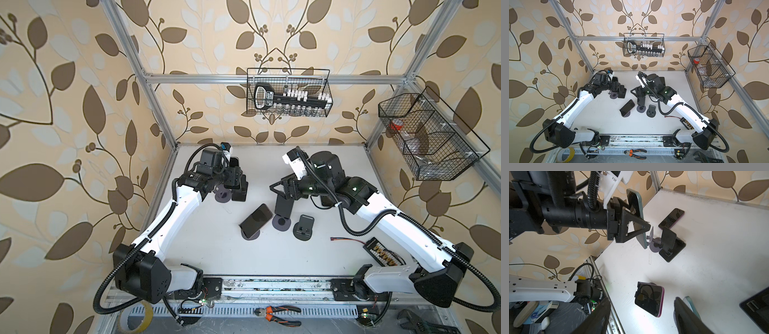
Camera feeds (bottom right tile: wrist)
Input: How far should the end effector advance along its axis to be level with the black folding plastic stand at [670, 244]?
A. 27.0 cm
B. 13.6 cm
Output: A
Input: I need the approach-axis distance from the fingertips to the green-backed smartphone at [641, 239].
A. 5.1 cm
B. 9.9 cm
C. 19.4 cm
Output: C
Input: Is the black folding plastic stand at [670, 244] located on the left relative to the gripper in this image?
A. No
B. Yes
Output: A
